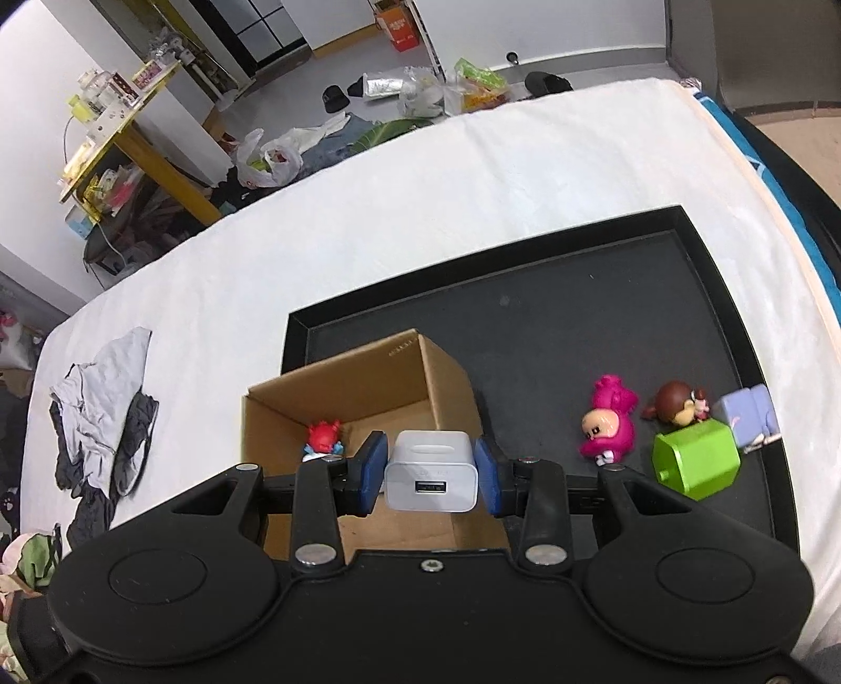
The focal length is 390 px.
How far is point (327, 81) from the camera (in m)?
1.763
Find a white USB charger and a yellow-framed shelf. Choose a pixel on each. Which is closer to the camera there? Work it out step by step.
White USB charger: pixel (432, 469), depth: about 12.6 cm
Yellow-framed shelf: pixel (166, 176), depth: about 97.3 cm
Comparison: 12.6 < 97.3
Closer to the camera: white USB charger
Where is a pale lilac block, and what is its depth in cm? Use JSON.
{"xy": [752, 411], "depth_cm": 20.3}
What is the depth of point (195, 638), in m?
0.033
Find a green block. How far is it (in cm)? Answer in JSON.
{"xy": [697, 463], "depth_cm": 20.2}
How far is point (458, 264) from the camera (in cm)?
35.8
